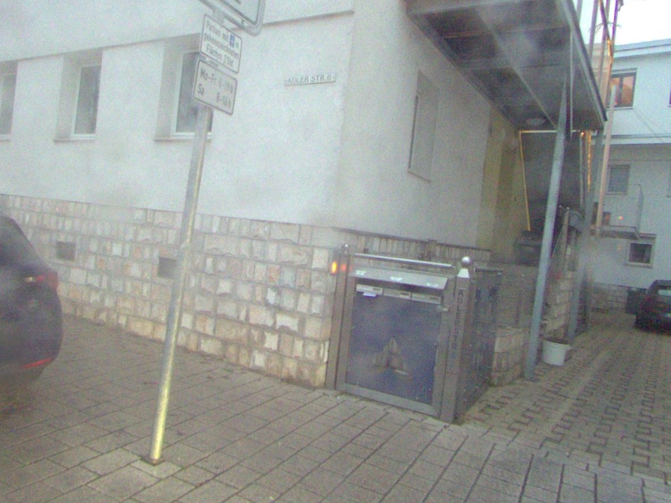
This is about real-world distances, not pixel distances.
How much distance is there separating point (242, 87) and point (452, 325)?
274 centimetres

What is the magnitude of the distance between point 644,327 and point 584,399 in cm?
1189

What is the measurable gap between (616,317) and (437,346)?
17.4m

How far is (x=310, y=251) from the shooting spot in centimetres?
539

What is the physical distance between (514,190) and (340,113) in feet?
24.0

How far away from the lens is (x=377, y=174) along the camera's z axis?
5998mm

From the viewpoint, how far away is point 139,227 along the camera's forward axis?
21.1ft

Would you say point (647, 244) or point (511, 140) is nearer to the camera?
point (511, 140)

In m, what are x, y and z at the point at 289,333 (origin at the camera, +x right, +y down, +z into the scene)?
(-0.45, 0.76, 5.45)

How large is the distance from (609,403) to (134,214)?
232 inches

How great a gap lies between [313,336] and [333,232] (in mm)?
965

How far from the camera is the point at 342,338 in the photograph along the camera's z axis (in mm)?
5392

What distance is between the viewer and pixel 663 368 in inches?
415

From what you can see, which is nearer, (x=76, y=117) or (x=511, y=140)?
(x=76, y=117)

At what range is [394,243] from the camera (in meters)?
6.57

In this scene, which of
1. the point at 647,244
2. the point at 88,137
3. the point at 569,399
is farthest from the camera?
the point at 647,244

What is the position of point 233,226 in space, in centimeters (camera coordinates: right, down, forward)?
(-108, -25, 582)

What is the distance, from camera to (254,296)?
5.65 m

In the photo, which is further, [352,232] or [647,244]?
[647,244]

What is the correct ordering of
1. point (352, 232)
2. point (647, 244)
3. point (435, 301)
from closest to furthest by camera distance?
point (435, 301)
point (352, 232)
point (647, 244)

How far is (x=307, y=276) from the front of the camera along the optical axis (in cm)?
539

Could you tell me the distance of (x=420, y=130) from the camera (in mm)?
7634

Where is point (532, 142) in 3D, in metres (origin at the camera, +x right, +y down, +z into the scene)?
(3.79, -2.05, 11.59)
